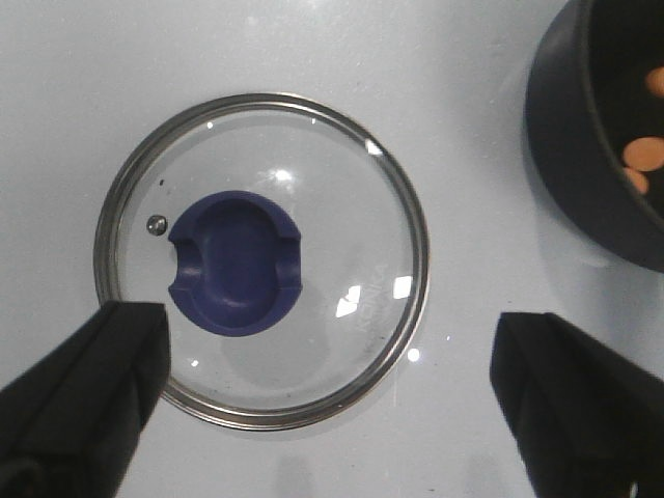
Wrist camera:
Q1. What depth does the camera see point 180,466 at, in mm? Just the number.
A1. 265

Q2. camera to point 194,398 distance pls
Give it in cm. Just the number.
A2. 26.2

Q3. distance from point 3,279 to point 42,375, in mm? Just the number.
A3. 233

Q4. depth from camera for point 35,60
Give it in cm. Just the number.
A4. 28.1

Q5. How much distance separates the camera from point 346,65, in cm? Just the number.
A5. 27.0

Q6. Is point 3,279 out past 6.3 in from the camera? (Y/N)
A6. Y

